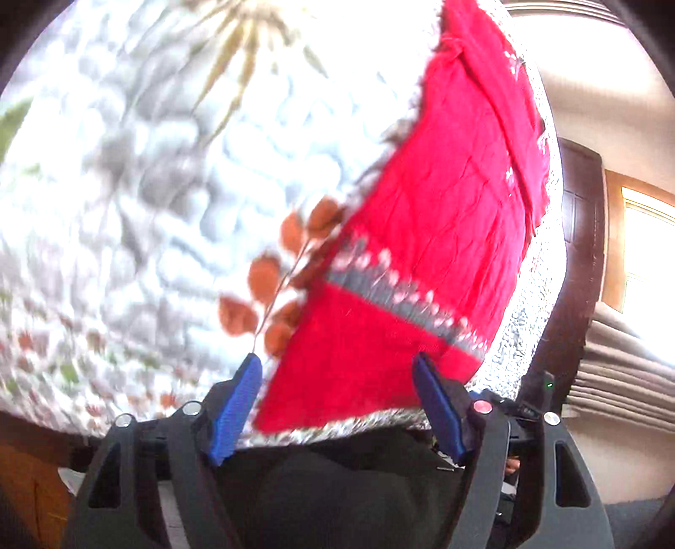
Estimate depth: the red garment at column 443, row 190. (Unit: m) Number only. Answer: 0.182
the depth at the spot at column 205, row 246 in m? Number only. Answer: 0.109
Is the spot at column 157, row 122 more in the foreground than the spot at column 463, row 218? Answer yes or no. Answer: yes
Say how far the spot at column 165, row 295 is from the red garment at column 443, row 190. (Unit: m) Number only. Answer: 0.200
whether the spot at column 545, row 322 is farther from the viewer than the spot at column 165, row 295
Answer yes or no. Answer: yes
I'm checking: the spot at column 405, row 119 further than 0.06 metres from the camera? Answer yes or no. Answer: yes
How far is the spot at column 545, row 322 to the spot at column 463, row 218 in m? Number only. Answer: 0.866
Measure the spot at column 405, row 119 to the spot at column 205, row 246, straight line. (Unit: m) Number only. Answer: 0.144
